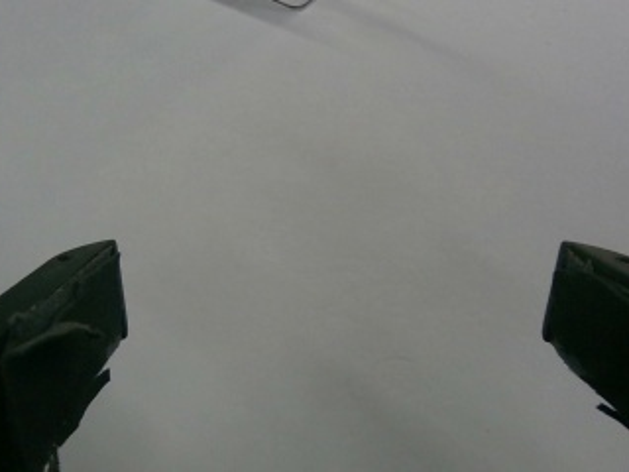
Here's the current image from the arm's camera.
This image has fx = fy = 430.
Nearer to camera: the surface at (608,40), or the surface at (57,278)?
the surface at (57,278)
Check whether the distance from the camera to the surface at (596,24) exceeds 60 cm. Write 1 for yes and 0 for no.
0
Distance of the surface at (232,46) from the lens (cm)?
26.2 cm
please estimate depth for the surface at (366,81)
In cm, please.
24.6 cm
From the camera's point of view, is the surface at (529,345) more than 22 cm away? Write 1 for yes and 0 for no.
0
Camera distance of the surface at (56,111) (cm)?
23.3 cm
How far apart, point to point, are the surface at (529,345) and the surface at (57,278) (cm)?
16.5 cm
